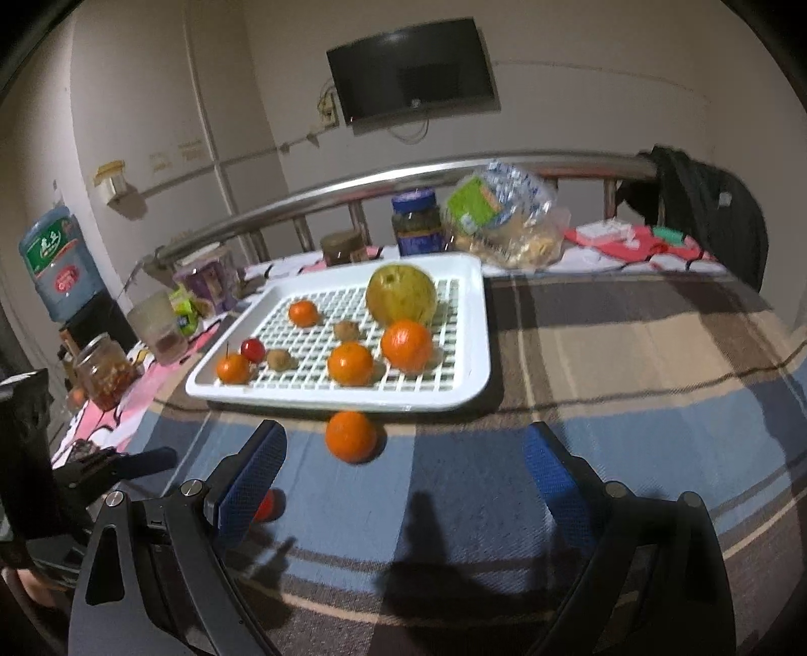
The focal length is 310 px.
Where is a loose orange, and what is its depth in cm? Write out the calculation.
Location: (350, 436)
Edges: (327, 421), (375, 453)
Size in the image = √((375 − 327)² + (453 − 421)²) = 58 px
True size ≈ 4.1 cm
Distance from the camera = focal length × true size ÷ size in the image = 310 × 4.1 ÷ 58 = 21.9 cm
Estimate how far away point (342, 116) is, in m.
1.333
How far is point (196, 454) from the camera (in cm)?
24.4
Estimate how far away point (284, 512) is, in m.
0.188
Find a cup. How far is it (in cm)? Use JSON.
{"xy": [156, 323], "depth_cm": 38.5}
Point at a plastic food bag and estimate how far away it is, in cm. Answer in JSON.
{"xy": [504, 217], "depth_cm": 38.2}
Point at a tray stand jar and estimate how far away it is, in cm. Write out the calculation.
Location: (416, 222)
Edges: (392, 229), (440, 218)
Size in the image = √((440 − 392)² + (229 − 218)²) = 49 px
True size ≈ 6.8 cm
Distance from the camera = focal length × true size ÷ size in the image = 310 × 6.8 ÷ 49 = 43.0 cm
